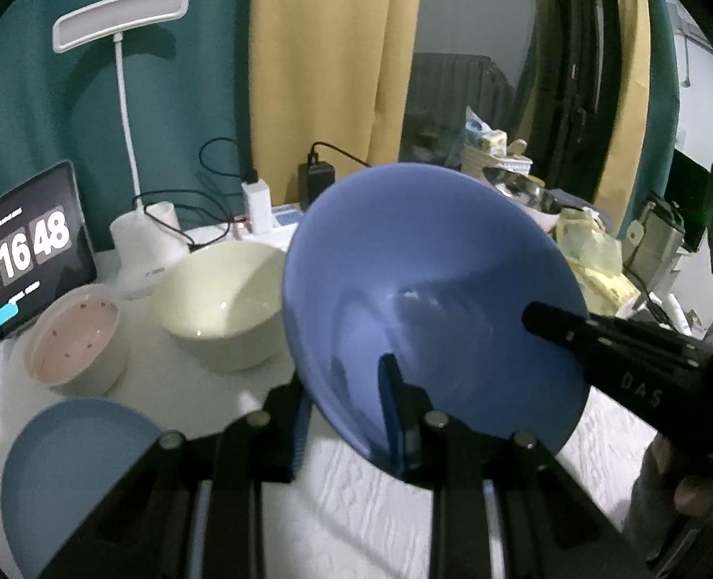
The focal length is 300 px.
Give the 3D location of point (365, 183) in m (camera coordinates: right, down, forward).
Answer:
(0.005, -0.055, 0.147)

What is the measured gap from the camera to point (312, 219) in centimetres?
12.1

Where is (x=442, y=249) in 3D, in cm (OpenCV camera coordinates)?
(5.9, -2.7, 19.3)

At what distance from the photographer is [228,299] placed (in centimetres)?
26.6

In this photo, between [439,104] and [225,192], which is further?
[439,104]

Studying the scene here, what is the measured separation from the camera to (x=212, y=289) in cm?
25.1

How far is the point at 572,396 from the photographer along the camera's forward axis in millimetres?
112

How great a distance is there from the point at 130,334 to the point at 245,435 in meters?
0.257

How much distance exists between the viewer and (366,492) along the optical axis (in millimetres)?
157

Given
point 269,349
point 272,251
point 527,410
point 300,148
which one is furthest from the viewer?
point 300,148

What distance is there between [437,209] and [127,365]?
11.40 inches

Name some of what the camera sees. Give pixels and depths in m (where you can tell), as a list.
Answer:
- cream bowl (222, 302): 0.264 m
- light blue plate (73, 474)
- pink bowl (78, 344)
- white desk lamp (141, 249): 0.283 m
- large blue bowl (433, 297): 0.202 m
- tablet clock (20, 259)

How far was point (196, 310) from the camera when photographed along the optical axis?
24.1 cm

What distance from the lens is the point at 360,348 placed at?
0.171 m

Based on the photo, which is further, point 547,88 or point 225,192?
point 547,88

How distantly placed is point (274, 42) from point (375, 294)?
313 mm

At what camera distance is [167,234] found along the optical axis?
0.991 feet

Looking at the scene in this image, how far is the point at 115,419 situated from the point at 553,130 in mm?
1264
